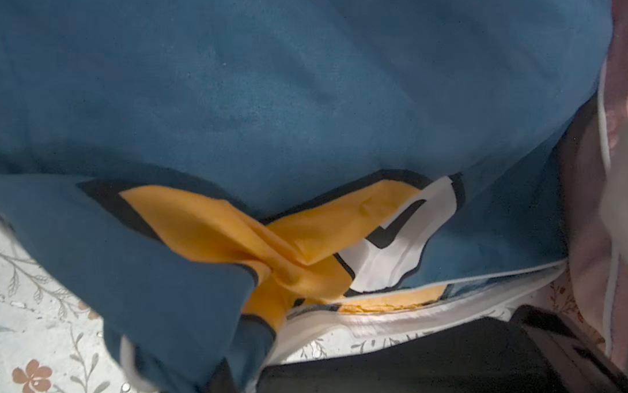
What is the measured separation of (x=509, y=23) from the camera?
22.0cm

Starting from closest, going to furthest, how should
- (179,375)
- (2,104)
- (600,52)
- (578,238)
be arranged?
(179,375) < (2,104) < (600,52) < (578,238)

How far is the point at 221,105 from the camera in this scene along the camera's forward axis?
0.494ft

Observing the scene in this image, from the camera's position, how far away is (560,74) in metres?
0.249

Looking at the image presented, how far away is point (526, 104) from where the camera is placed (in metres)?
0.242

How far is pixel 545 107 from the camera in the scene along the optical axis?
25.4 centimetres

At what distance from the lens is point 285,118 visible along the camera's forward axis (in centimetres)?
16.5

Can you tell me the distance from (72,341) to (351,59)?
19.8cm

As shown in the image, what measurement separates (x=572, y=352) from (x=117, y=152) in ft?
0.512

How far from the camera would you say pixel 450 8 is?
20.4 centimetres

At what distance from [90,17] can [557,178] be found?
34.7cm

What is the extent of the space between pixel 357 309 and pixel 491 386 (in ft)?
0.530

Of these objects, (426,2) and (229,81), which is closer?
(229,81)

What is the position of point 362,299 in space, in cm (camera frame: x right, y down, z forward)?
(2.7, 6.2, 27.4)

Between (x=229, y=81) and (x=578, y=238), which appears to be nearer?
(x=229, y=81)

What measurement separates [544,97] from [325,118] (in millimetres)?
140

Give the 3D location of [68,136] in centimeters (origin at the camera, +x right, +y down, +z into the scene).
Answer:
(-9.2, -2.1, 12.7)

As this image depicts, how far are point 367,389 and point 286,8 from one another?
0.135 metres

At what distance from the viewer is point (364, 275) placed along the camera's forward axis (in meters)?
0.264

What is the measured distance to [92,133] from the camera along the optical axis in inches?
5.16

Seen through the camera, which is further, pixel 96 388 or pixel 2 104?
pixel 96 388

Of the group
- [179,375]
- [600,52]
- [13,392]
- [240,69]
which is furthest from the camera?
[600,52]

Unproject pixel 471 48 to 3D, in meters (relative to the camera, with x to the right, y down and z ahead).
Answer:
(0.075, -0.071, 0.213)
